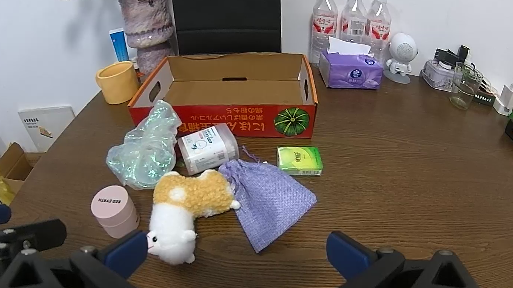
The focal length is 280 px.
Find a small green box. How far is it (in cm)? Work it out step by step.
Position in the image: (296, 160)
Opposite edges: (277, 161), (321, 161)
Apparent span = 321 - 277 = 44 px
Real span: about 6.7 cm
Distance from the camera = focal length * real span / apparent span = 280 * 6.7 / 44 = 42.6 cm
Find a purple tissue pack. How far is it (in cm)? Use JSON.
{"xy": [362, 71], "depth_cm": 55.5}
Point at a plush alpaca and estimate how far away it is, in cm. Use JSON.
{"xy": [183, 200], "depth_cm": 32.5}
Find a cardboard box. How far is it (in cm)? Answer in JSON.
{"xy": [265, 95], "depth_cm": 58.3}
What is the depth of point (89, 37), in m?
0.751
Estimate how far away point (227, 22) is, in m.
0.567
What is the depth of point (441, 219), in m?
0.325
